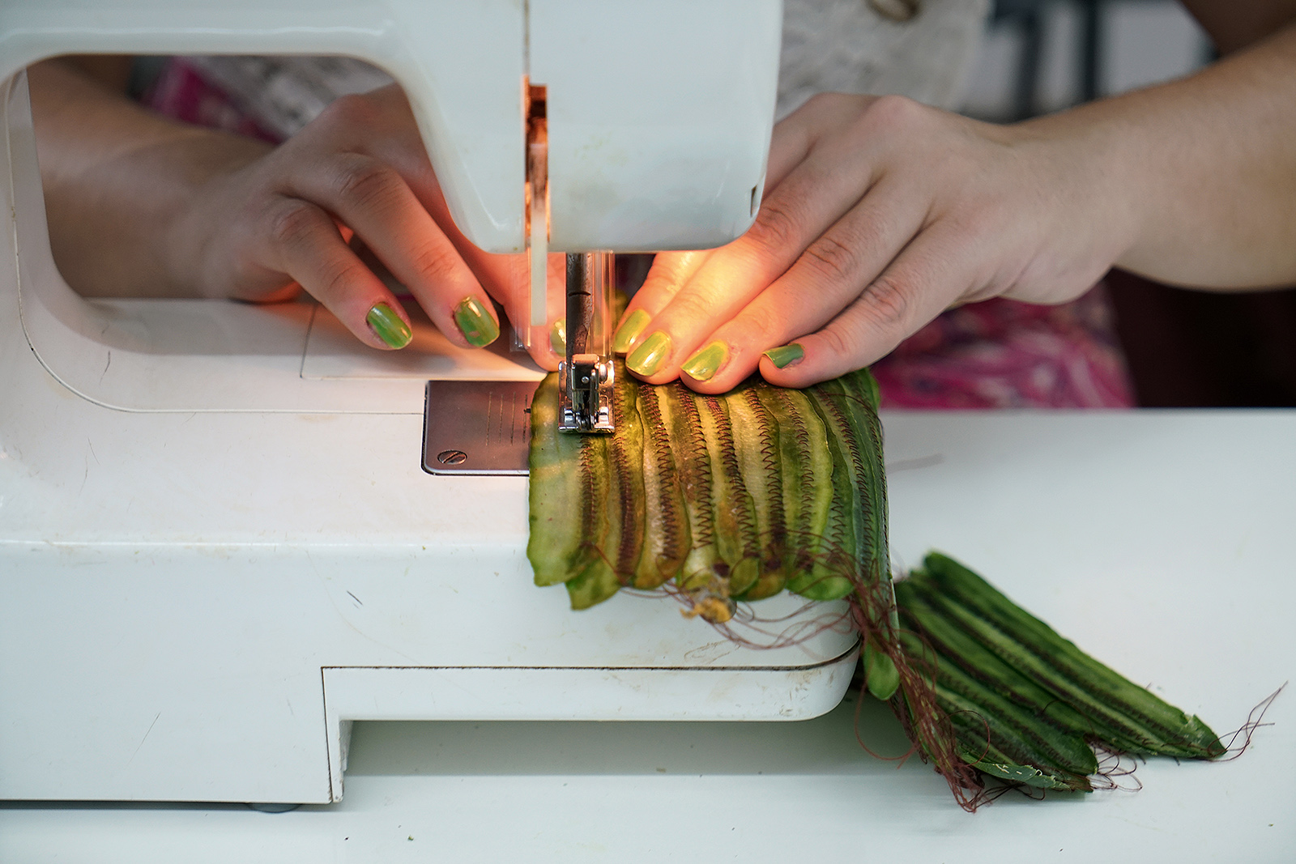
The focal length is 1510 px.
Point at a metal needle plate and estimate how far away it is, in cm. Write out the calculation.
Pixel: (477, 427)
Endpoints: (423, 438), (530, 416)
Apparent size = √((530 − 423)² + (438 − 416)²) = 109 px
Physical size ≈ 3.1 cm
Depth = focal length × physical size ÷ apparent size = 1510 × 3.1 ÷ 109 = 42.9 cm
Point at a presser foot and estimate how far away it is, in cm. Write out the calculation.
Pixel: (586, 394)
Endpoints: (585, 432), (586, 354)
Apparent size = √((586 − 585)² + (432 − 354)²) = 78 px
Physical size ≈ 2.1 cm
Depth = focal length × physical size ÷ apparent size = 1510 × 2.1 ÷ 78 = 40.7 cm
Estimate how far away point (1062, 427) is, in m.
0.565
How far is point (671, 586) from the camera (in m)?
0.390
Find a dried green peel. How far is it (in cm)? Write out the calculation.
Pixel: (829, 543)
Endpoints: (533, 403), (1217, 755)
Apparent size = √((1217 − 533)² + (755 − 403)²) = 769 px
Physical size ≈ 20.9 cm
Depth = focal length × physical size ÷ apparent size = 1510 × 20.9 ÷ 769 = 41.0 cm
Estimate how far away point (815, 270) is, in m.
0.452
